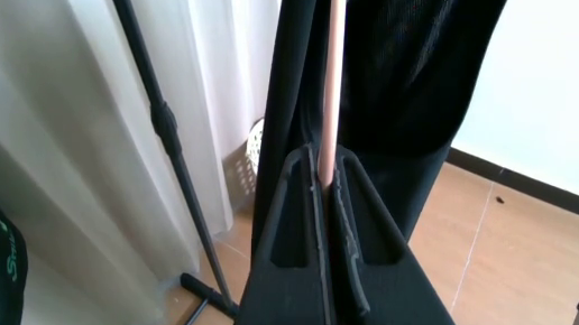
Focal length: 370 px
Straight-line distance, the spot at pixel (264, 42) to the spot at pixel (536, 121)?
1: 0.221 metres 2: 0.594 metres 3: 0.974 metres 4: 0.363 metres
3: 0.974 metres
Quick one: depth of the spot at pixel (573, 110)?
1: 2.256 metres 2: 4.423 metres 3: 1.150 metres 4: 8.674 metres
3: 1.150 metres
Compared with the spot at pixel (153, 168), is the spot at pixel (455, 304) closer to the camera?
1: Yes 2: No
2: No
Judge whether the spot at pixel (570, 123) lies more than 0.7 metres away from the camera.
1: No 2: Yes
2: Yes
